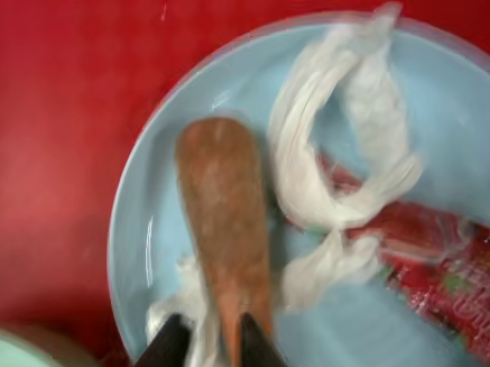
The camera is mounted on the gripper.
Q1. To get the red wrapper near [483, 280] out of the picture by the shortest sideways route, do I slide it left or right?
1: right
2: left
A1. 1

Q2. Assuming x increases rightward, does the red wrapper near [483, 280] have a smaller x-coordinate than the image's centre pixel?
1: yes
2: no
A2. 2

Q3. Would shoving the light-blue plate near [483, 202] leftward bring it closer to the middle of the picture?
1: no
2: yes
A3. 2

